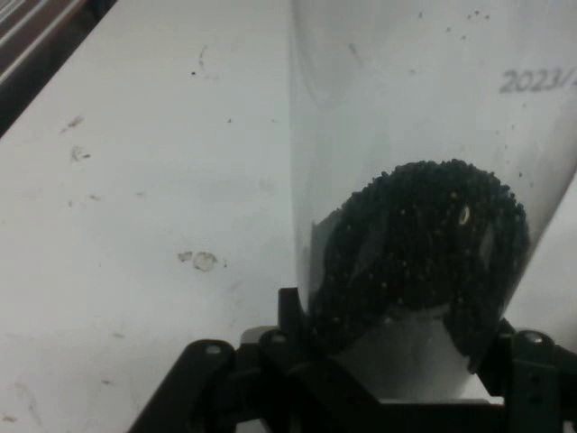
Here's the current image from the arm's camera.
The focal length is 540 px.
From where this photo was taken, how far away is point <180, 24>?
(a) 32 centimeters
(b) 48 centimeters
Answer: b
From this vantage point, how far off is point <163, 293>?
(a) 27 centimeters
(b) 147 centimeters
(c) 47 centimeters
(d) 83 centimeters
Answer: a
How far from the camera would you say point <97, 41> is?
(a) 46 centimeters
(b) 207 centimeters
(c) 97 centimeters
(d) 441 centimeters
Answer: a
